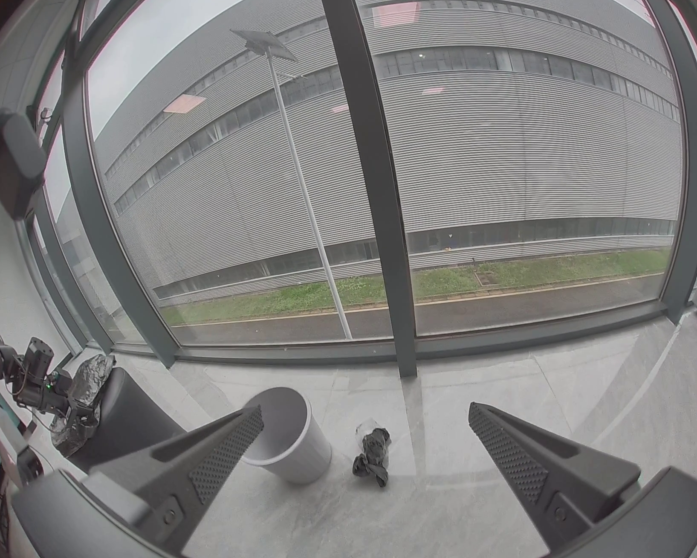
Quick one: depth of the surface at (312, 294), in inches? Roughly is fine. Digits only. -> 34
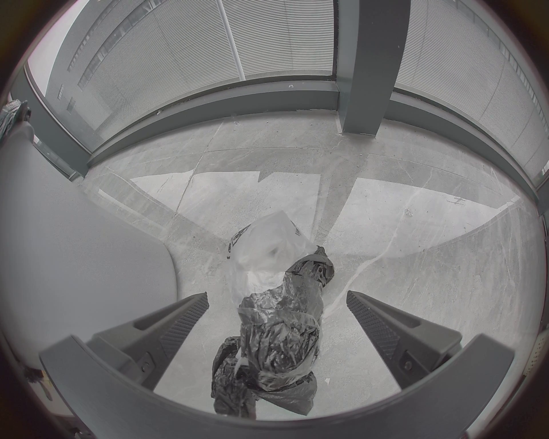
Quick one: depth of the surface at (152, 195), in inches? Roughly is fine. Digits only. -> 9
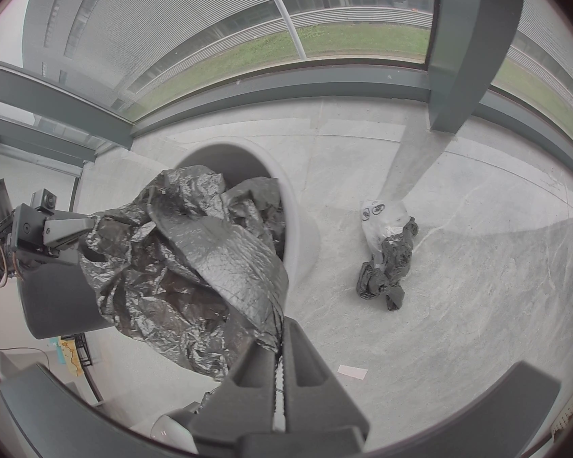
Quick one: depth of the surface at (423, 144), in inches? Roughly is fine. Digits only. -> 12
